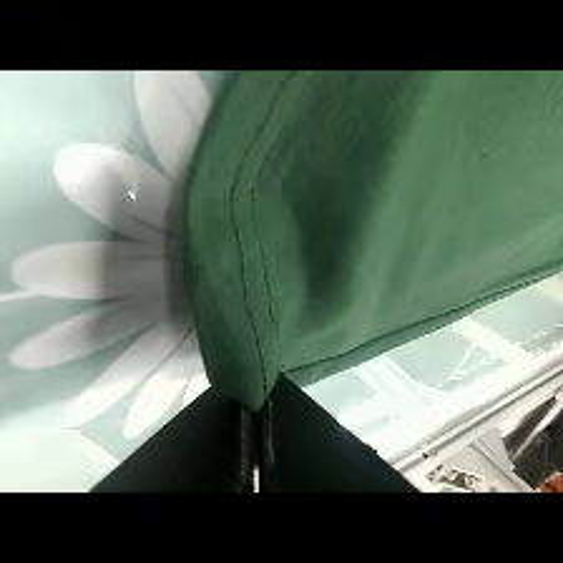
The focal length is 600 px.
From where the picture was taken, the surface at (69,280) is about 11.9 cm away.
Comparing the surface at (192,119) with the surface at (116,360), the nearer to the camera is the surface at (192,119).
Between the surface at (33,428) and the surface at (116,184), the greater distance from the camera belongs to the surface at (33,428).
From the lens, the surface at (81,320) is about 12.8 cm away.
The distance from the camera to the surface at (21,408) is 13.4 cm.
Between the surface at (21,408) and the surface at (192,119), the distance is 7.4 cm.
